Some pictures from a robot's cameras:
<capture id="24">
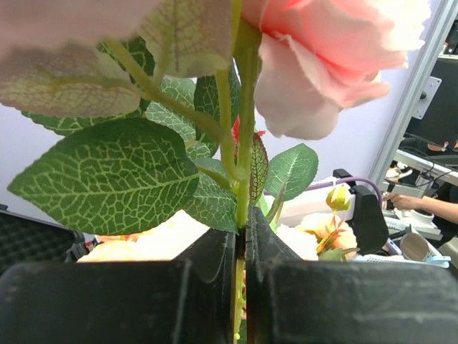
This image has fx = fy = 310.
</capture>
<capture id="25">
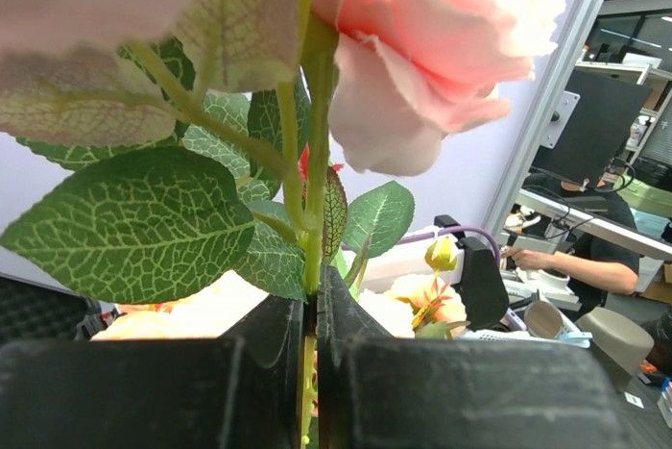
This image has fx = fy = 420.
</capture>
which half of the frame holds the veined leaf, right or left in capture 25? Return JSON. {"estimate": "left"}
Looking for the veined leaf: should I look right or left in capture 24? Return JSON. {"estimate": "left"}
